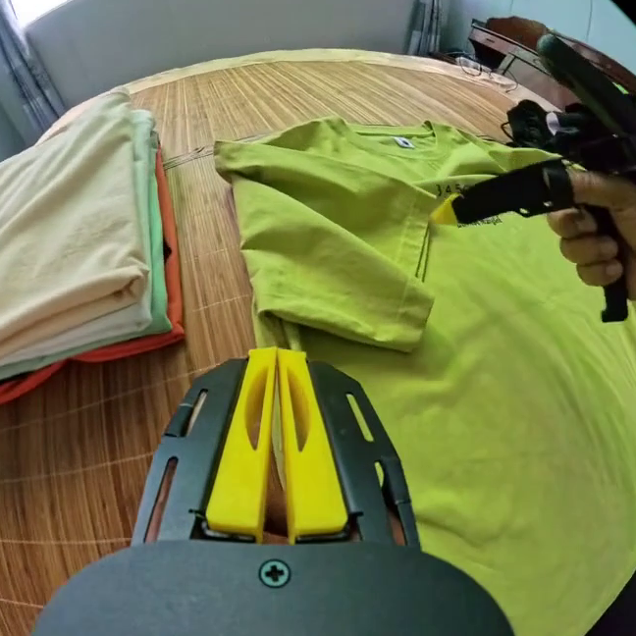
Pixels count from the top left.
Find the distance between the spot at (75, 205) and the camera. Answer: 180 mm
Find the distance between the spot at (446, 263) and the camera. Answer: 261 mm
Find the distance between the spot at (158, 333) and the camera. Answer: 188 mm
